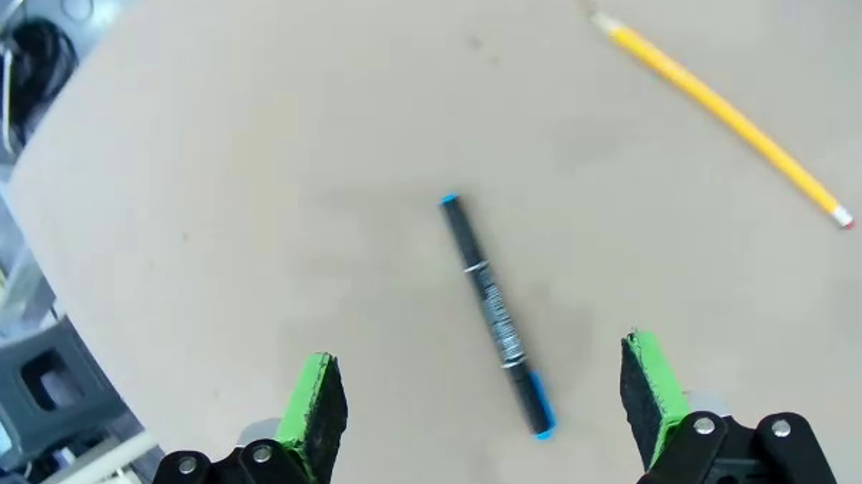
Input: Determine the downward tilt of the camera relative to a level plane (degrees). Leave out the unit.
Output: 78
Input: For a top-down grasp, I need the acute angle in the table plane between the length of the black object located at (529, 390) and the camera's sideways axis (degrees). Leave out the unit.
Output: 66
